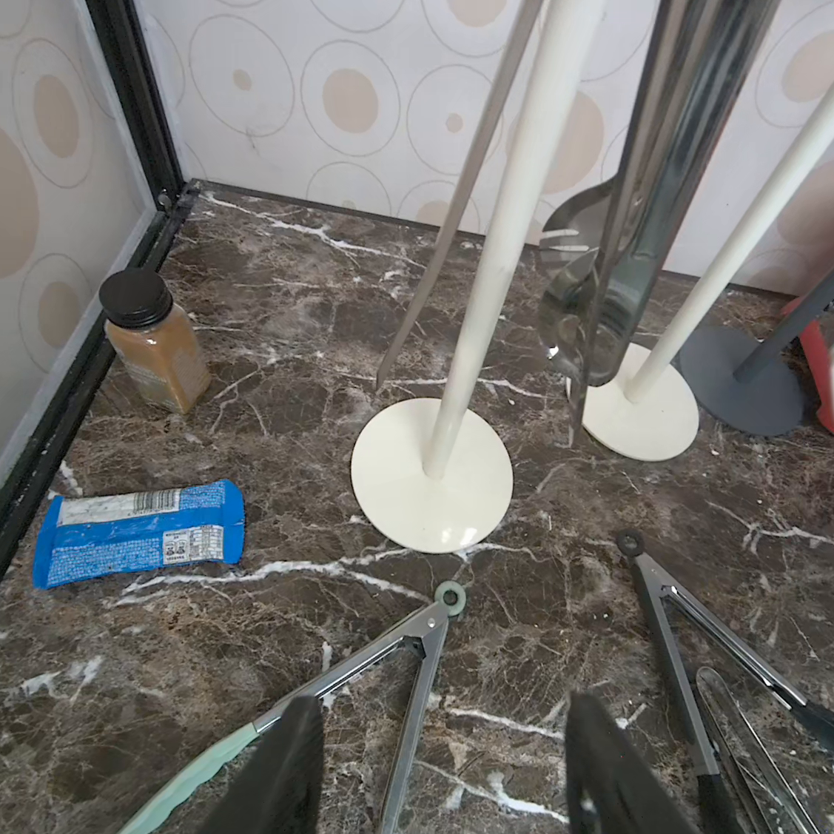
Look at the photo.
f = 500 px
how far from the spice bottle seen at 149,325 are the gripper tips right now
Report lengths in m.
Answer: 0.343 m.
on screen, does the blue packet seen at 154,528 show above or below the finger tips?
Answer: Above.
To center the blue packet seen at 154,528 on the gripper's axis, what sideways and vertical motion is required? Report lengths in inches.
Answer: Left by 8.0 in / down by 4.8 in.
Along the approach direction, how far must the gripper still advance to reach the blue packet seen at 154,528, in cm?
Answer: 22.8 cm.
